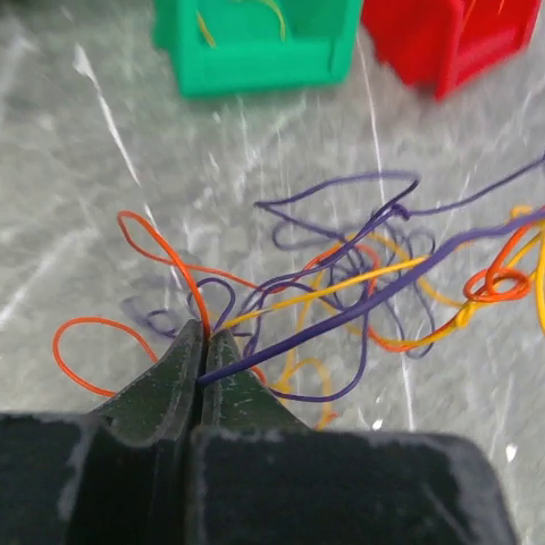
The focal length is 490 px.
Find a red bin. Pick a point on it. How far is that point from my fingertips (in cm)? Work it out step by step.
Where the fingertips would meet: at (210, 333), depth ≈ 14.9 cm
Red bin: at (441, 39), depth ≈ 34.0 cm
Forward = object depth − fingertip depth = 34.0 − 14.9 = 19.1 cm
Right of the fingertips ≈ 15.4 cm
Down from the fingertips ≈ -18.3 cm
Total distance = √(forward² + right² + down²) = √(19.1² + 15.4² + (-18.3)²) = 30.6 cm
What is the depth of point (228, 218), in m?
0.316
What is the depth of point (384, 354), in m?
0.325
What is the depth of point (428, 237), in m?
0.361
